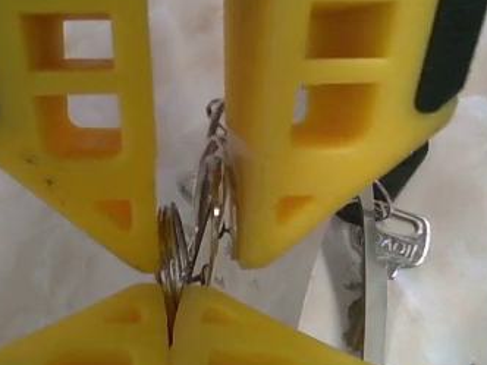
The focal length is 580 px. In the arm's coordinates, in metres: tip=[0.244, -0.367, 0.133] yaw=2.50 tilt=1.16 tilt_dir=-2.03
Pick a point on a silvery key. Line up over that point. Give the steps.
Silvery key: pixel (396, 236)
Going straight down, the gripper lands at: (171, 319)
Error right in the picture: about 0.039 m
Error up in the picture: about 0.060 m
Picture right, in the arm's axes = (cos(yaw), sin(yaw)) = (cos(2.50), sin(2.50)) = (-0.801, 0.598)
Picture up, in the arm's axes = (-sin(yaw), cos(yaw)) = (-0.598, -0.801)
Move = error right * picture right + error up * picture up = 0.039 * (-0.801, 0.598) + 0.060 * (-0.598, -0.801) = (-0.067, -0.025) m
Goal = tip + move = (0.244, -0.367) + (-0.067, -0.025) = (0.177, -0.392) m
Distance to move = sqrt((-0.067)^2 + (-0.025)^2) = 0.072 m
Lined up before moving (within 0.02 m)? 0.072 >= 0.02, so no
